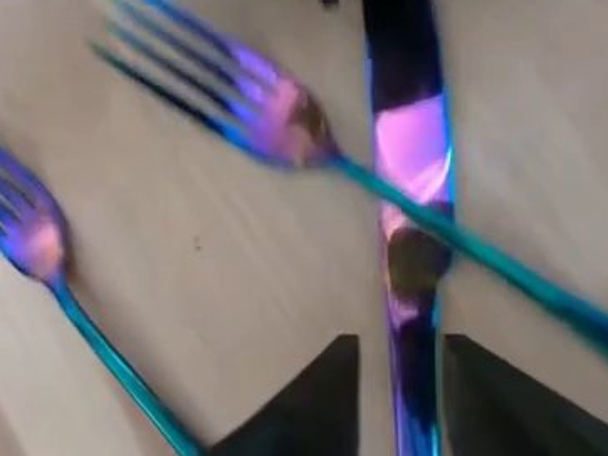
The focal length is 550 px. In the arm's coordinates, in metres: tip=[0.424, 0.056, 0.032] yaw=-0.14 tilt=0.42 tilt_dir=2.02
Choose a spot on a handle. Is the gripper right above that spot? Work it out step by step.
Handle: pixel (410, 404)
Going straight down, the gripper lands at: (422, 326)
Gap right in the image ≈ -0.003 m
Gap up in the image ≈ -0.021 m
Image right, in the arm's axes = (cos(yaw), sin(yaw)) = (cos(-0.14), sin(-0.14)) = (0.990, -0.140)
Image up, in the arm's axes = (-sin(yaw), cos(yaw)) = (0.140, 0.990)
Move = gap right × image right + gap up × image up = -0.003 × (0.990, -0.140) + (-0.021) × (0.140, 0.990) = (-0.006, -0.020) m
Goal = tip + move = (0.424, 0.056) + (-0.006, -0.020) = (0.418, 0.036) m
Length of the move = √((-0.006)² + (-0.020)²) = 0.021 m
Lined up (within 0.02 m)? 0.021 ≥ 0.02, so no
